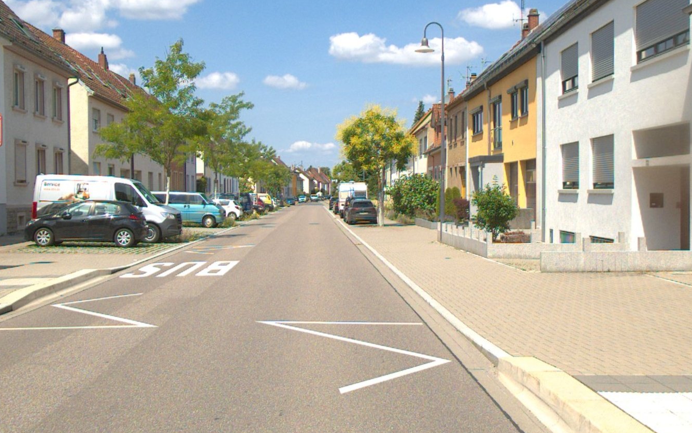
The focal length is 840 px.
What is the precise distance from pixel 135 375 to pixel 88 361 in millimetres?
910

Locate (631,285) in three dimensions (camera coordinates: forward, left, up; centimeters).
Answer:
(1406, -475, -109)

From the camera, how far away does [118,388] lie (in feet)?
22.7

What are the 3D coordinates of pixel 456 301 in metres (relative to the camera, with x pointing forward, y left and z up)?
(12.78, -1.67, -1.22)

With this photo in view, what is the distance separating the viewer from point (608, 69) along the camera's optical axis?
22.6 meters

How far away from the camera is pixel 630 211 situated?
20.9m

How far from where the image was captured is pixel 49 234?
26.7m

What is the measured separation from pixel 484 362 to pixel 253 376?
2.37 meters

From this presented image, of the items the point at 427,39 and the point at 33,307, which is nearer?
the point at 33,307

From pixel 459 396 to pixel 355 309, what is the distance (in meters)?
5.25

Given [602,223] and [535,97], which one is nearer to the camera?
[602,223]

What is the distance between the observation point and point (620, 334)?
9320mm

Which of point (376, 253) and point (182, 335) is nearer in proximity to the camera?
point (182, 335)

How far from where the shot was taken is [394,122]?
43.9m

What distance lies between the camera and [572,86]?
2616 cm

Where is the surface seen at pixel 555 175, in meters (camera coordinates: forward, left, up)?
(28.04, -6.98, 1.32)

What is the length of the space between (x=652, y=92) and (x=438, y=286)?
8138 mm

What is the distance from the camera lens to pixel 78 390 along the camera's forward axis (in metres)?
6.83

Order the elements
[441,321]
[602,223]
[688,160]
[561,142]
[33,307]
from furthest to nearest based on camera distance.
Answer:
[561,142] > [602,223] > [688,160] > [33,307] > [441,321]

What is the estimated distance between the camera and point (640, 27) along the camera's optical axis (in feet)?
66.2

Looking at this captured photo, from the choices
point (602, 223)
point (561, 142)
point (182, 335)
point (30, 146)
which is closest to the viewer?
point (182, 335)

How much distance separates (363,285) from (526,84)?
61.6ft

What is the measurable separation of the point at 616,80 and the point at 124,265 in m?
13.3
